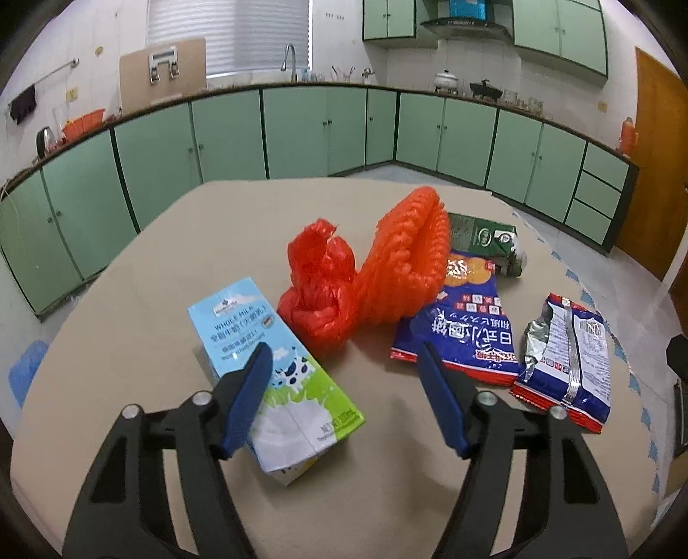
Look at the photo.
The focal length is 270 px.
Comparing how far the spot at pixel column 345, row 386 and the spot at pixel column 274, row 269 are from the camera, the nearer is the spot at pixel column 345, row 386.
The spot at pixel column 495, row 291 has a depth from the camera of 18.8 cm.
In this image, the depth of the spot at pixel column 384, row 355 is roughly 16.3 cm.
Seen from the camera, the spot at pixel column 271, row 96 lies at a depth of 124.5 cm.
The camera's distance to the spot at pixel column 303, row 265 comes out to 14.2 cm.
By my estimate, the spot at pixel column 314, row 161 is 173.4 cm from the camera.
